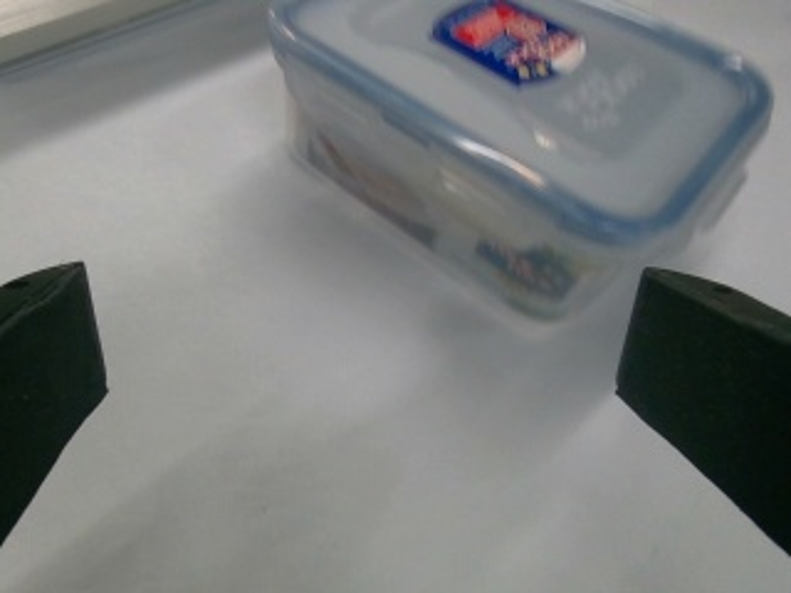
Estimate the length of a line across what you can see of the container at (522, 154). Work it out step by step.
True size ≈ 12.8 cm
Edge pixels: (302, 164), (745, 164)
Size in pixels = 745 - 302 = 443 px
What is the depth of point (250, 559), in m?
0.117
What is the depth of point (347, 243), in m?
0.171
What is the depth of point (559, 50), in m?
0.152
